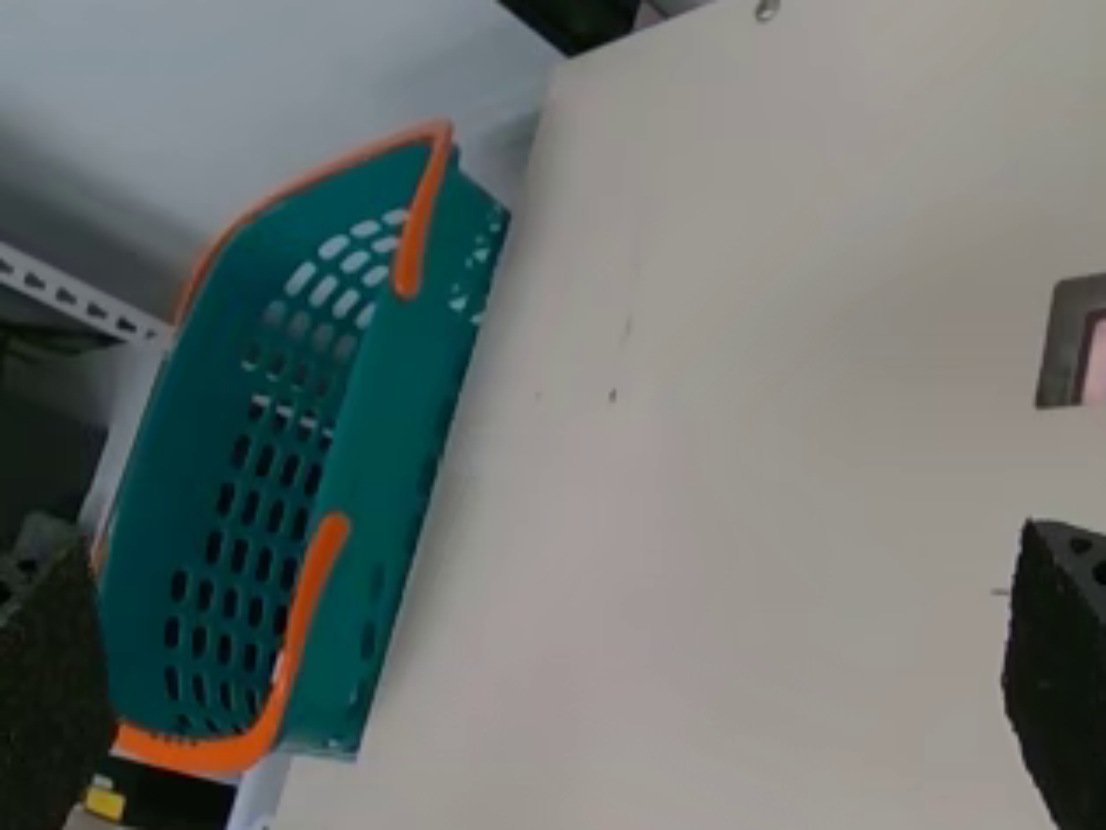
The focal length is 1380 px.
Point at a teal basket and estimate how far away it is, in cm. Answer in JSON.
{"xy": [278, 481], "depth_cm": 94.0}
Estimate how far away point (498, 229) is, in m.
0.80
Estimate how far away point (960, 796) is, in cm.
46.4
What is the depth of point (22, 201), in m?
1.38
